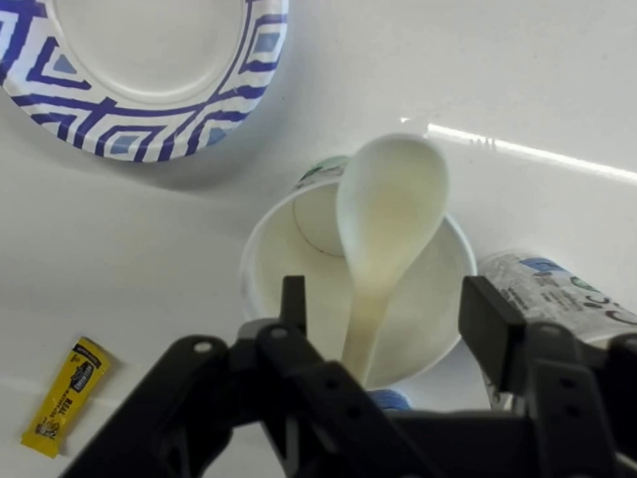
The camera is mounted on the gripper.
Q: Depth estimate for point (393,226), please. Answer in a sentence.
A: Point (393,226) is at a depth of 0.155 meters.
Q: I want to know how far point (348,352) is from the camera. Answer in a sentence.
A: From where the picture was taken, point (348,352) is about 0.177 meters away.
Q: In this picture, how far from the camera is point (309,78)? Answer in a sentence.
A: Relative to the camera, point (309,78) sits at a depth of 0.261 meters.
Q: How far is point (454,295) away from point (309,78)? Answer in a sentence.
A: Point (454,295) and point (309,78) are 0.142 meters apart.
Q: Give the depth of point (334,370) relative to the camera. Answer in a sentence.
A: The image puts point (334,370) at a depth of 0.100 meters.
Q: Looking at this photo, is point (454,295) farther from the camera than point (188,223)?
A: No.
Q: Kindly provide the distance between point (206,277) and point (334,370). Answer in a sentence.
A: The distance separating point (206,277) and point (334,370) is roughly 0.217 meters.
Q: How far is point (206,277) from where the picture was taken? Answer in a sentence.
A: The camera sees point (206,277) at a depth of 0.304 meters.
